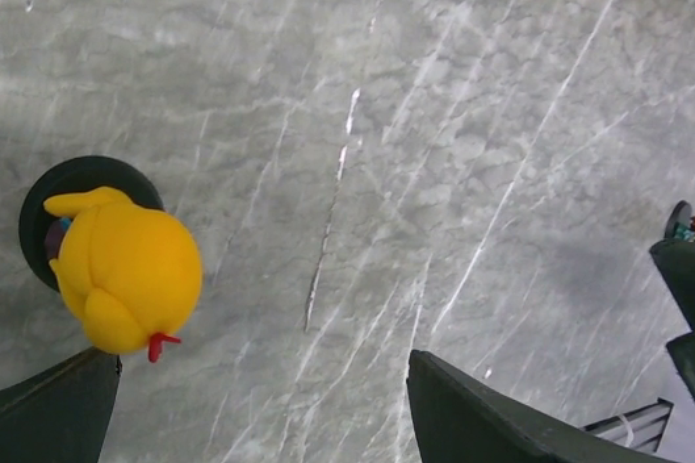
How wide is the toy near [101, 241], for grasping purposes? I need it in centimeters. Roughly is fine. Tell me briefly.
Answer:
It's about 3 centimeters across.
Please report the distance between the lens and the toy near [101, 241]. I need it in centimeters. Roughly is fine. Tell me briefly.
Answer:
It's 12 centimeters away.
